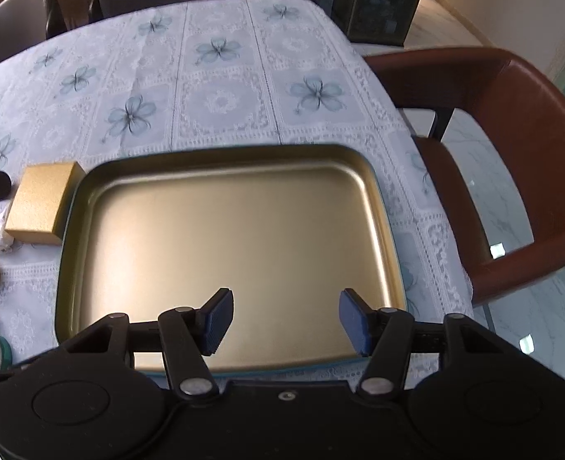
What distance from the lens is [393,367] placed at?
64mm

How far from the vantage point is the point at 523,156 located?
540 mm

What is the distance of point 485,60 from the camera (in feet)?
1.744

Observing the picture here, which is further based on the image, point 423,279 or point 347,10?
point 347,10

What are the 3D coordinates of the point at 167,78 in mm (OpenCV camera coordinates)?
(-170, -220, 392)

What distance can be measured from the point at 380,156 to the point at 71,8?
69.81 inches

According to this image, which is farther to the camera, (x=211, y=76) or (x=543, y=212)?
(x=543, y=212)

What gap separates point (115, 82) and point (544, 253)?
2.381ft

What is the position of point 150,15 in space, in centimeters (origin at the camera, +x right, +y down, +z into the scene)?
(-27.9, -44.6, 49.0)

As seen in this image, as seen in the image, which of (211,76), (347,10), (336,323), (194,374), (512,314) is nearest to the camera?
(194,374)

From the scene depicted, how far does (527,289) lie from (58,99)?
173.7 centimetres

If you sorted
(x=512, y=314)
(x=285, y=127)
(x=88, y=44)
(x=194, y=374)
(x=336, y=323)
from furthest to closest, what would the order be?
(x=512, y=314) → (x=88, y=44) → (x=285, y=127) → (x=336, y=323) → (x=194, y=374)

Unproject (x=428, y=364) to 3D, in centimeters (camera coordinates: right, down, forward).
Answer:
(12.9, 12.0, 23.5)

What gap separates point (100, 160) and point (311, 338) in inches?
12.33

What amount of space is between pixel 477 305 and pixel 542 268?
0.127 metres

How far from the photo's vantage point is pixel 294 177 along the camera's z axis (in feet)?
1.059

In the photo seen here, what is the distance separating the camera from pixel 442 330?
0.273 feet

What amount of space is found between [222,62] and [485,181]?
143.9 cm

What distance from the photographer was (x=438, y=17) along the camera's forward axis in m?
2.138

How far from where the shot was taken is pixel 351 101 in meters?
0.388

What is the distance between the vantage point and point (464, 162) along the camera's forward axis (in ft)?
4.448

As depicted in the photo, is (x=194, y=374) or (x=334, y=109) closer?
(x=194, y=374)

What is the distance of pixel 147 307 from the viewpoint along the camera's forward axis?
0.257 m
